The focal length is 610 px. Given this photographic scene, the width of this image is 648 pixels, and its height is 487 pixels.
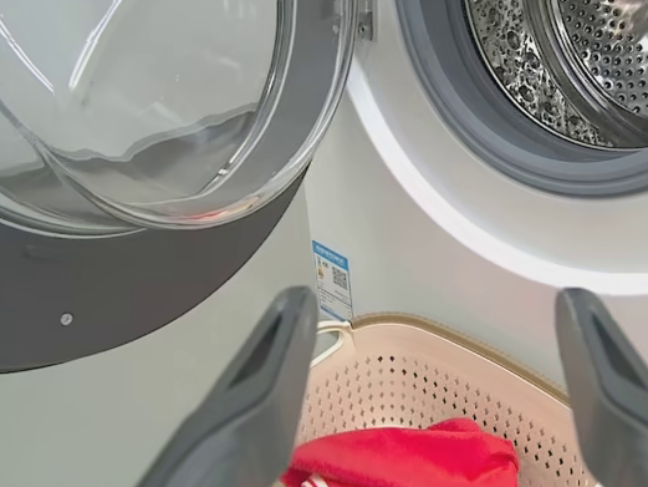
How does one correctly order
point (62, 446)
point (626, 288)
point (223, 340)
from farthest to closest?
1. point (223, 340)
2. point (62, 446)
3. point (626, 288)

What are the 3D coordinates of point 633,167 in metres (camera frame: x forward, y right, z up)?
(0.397, 0.211, 0.052)

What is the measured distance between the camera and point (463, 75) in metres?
0.494

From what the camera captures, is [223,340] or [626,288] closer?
[626,288]

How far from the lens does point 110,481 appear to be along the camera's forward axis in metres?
0.618

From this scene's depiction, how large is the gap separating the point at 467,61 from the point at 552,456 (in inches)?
13.15

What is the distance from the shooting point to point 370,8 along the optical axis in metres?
0.512

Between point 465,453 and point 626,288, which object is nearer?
point 626,288

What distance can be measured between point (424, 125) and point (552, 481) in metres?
0.323

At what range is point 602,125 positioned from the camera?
0.717 meters

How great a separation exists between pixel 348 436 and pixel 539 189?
0.864 feet

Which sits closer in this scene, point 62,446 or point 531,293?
point 531,293

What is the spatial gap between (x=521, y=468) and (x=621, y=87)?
0.467 meters

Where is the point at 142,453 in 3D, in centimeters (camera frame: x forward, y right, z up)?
(63.8, -18.1, -21.1)

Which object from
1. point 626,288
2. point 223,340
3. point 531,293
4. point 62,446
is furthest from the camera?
point 223,340

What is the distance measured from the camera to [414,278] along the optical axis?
598 millimetres

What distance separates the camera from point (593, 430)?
8.2 centimetres

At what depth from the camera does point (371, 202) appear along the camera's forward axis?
0.605 meters

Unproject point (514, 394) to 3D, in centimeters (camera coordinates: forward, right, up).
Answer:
(51.0, 16.2, -13.0)

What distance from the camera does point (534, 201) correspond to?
476mm

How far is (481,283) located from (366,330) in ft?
0.401

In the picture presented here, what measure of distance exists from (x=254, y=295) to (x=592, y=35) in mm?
552

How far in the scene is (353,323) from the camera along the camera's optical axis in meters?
0.575
